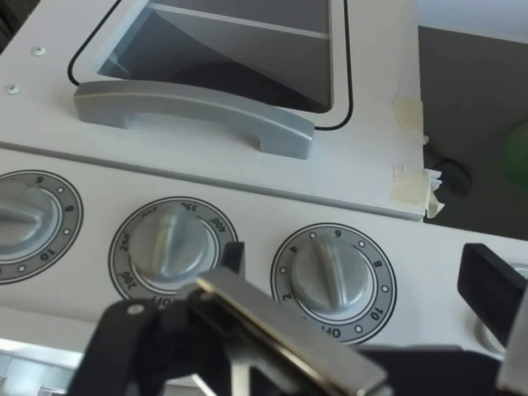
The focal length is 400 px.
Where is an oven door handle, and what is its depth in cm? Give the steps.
Location: (192, 110)
Edge pixels: (75, 93), (313, 134)
Apparent size = √((313 − 75)² + (134 − 93)²) = 242 px
Real size ≈ 12.2 cm
Distance = focal length × real size / apparent size = 400 × 12.2 / 242 = 20.2 cm
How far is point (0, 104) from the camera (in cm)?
21.9
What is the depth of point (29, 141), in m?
0.209
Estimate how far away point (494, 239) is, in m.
0.205
